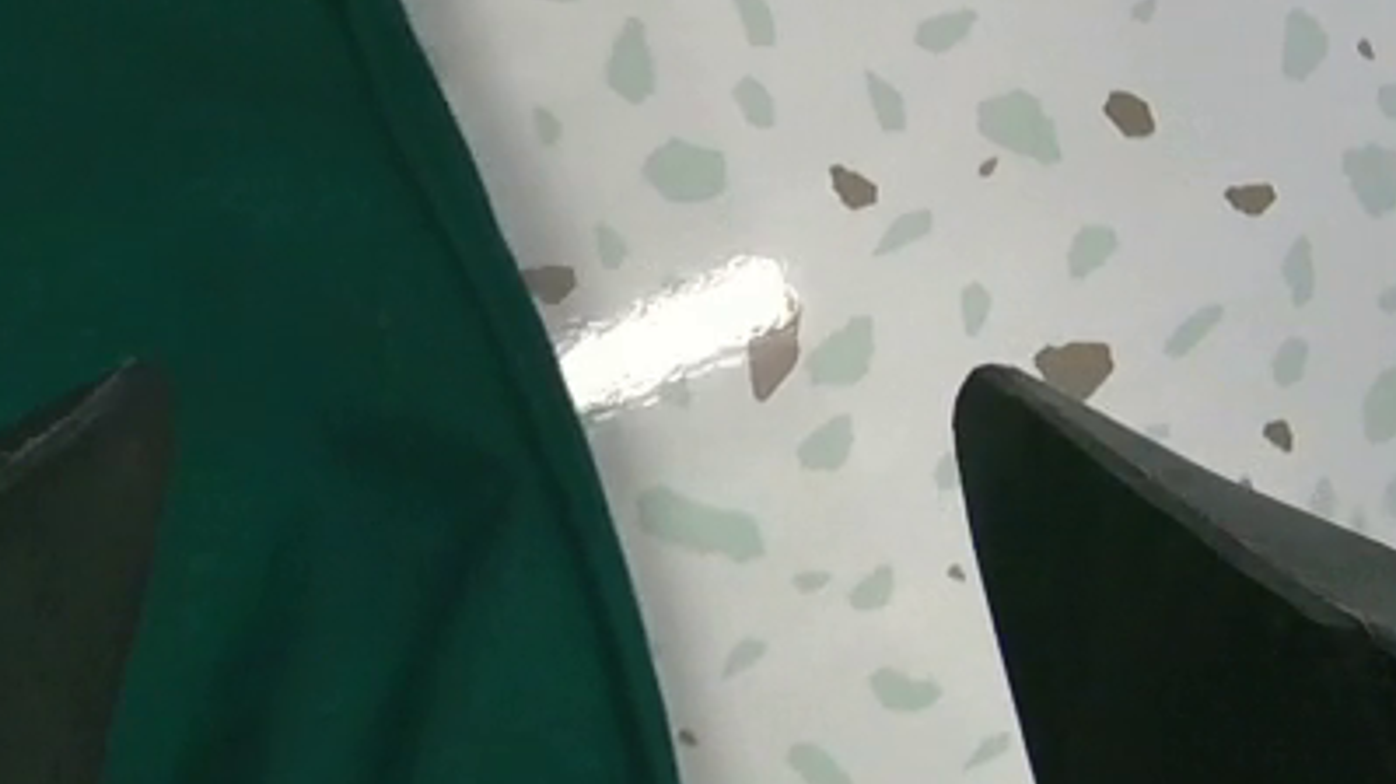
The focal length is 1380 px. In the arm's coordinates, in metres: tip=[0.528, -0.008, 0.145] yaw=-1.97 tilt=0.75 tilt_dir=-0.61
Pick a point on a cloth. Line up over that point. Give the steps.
Cloth: pixel (12, 89)
Where the gripper would land: (446, 232)
Error right in the image ~ -0.081 m
Error up in the image ~ 0.029 m
Image right, in the arm's axes = (cos(yaw), sin(yaw)) = (cos(-1.97), sin(-1.97)) = (-0.389, -0.921)
Image up, in the arm's axes = (-sin(yaw), cos(yaw)) = (0.921, -0.389)
Move = error right * image right + error up * image up = -0.081 * (-0.389, -0.921) + 0.029 * (0.921, -0.389) = (0.058, 0.063) m
Target = tip + move = (0.528, -0.008) + (0.058, 0.063) = (0.586, 0.055) m
Length of the move = sqrt(0.058**2 + 0.063**2) = 0.086 m
Already lined up (within 0.02 m)? 0.086 >= 0.02, so no
